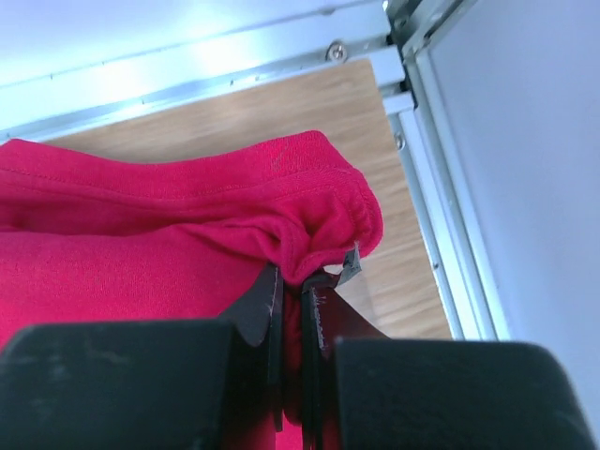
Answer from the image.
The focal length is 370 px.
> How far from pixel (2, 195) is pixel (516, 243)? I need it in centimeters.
Approximately 24.7 centimeters.
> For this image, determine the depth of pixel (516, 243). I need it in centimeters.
Approximately 20.5 centimeters.
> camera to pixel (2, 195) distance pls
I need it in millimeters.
Approximately 143 millimeters.
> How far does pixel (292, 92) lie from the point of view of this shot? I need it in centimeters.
Approximately 20.1 centimeters.
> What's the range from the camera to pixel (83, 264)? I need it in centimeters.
Approximately 13.1 centimeters.
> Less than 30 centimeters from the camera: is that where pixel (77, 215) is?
Yes.
